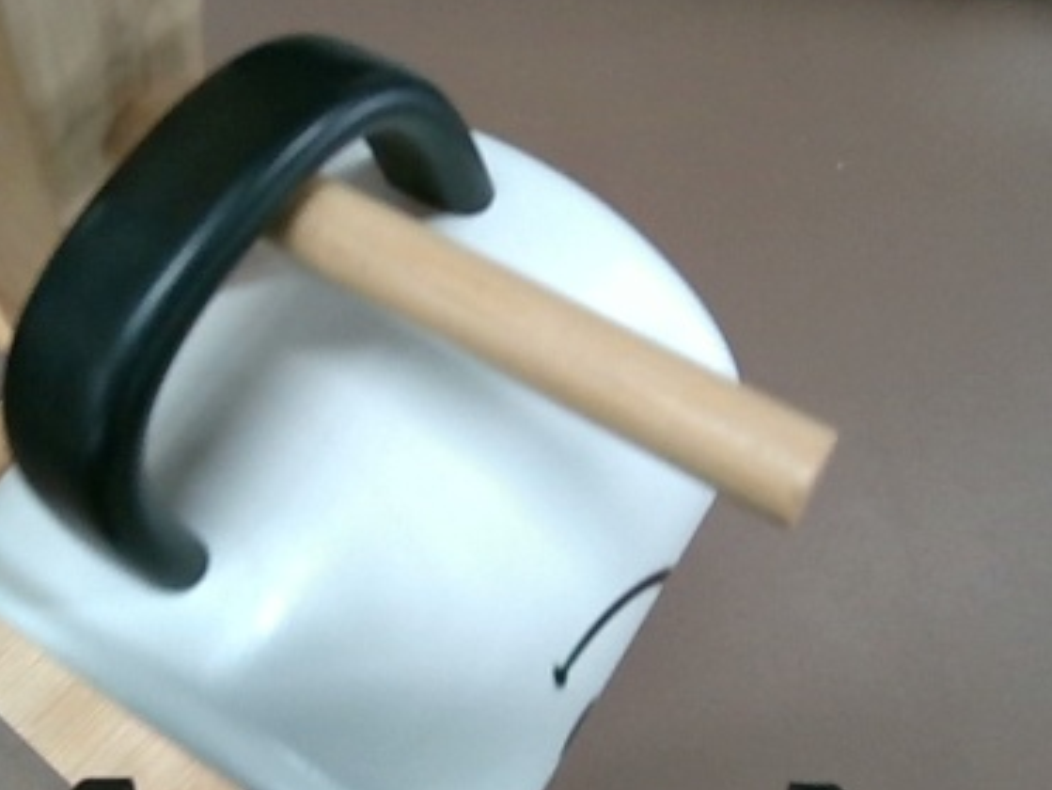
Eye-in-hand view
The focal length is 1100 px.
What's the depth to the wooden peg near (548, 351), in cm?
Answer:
10.1 centimetres
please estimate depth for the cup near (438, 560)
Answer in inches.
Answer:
5.1 inches
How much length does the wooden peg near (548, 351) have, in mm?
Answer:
56 millimetres
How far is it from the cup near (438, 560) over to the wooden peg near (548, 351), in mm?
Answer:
38 millimetres
